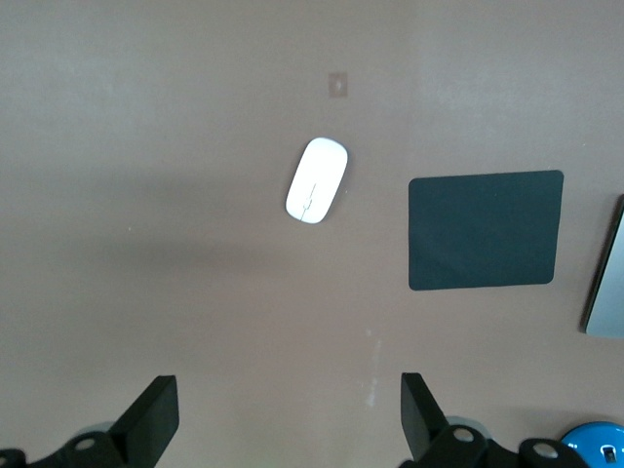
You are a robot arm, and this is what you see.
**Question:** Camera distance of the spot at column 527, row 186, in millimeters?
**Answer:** 508

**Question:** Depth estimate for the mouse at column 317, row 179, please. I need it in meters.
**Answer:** 0.499

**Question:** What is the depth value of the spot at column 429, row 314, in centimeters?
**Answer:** 55.8

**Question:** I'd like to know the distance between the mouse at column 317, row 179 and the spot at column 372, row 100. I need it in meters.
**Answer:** 0.123

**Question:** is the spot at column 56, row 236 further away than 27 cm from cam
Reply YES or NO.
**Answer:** YES

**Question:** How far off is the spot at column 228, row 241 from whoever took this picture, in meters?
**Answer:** 0.533

